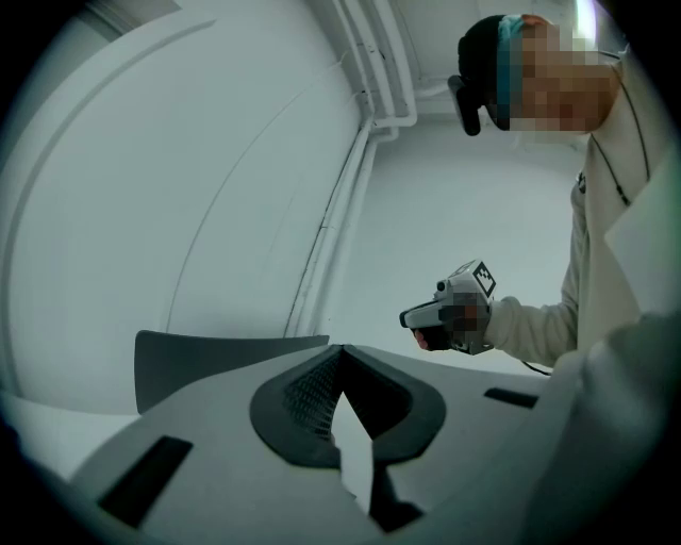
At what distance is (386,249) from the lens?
1.130 m

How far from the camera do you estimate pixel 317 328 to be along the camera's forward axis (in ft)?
2.877

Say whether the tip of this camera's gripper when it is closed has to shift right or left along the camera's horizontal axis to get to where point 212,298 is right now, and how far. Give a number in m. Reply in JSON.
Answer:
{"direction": "left", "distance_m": 0.410}

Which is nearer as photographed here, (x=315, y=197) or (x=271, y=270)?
(x=271, y=270)

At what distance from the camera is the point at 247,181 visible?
46.3 centimetres

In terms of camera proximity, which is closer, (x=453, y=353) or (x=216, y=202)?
(x=216, y=202)

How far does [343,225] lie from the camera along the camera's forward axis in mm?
1071

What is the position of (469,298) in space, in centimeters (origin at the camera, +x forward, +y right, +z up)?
(22.2, 21.4, -4.8)

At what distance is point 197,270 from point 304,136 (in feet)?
2.425

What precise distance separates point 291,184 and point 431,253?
956 mm

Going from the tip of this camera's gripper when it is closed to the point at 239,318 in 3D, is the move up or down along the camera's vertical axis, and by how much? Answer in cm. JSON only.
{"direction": "down", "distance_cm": 12.8}

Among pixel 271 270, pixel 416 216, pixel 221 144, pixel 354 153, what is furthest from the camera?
pixel 416 216

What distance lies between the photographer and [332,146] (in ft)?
2.778

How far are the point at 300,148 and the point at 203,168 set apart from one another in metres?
0.465

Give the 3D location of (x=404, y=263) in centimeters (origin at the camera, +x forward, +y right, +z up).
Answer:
(105.4, 44.2, 4.3)

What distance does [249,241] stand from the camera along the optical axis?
1.715ft

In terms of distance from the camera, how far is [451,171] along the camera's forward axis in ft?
3.741

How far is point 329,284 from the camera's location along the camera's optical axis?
3.127ft

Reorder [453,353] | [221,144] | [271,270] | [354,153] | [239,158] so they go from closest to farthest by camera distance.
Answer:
[221,144] < [239,158] < [271,270] < [453,353] < [354,153]

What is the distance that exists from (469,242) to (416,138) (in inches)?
53.69

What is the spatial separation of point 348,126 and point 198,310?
1.410m

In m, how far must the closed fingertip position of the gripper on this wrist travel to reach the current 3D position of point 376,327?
0.947

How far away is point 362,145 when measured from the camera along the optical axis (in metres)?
1.041

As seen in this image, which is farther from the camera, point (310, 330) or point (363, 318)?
point (363, 318)

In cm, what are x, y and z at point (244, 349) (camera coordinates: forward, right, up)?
(41.1, -28.8, -24.0)

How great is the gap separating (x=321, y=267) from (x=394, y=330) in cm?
59.7

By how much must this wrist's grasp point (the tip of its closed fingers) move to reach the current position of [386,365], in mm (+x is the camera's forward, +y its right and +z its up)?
(-35, 16, 3)
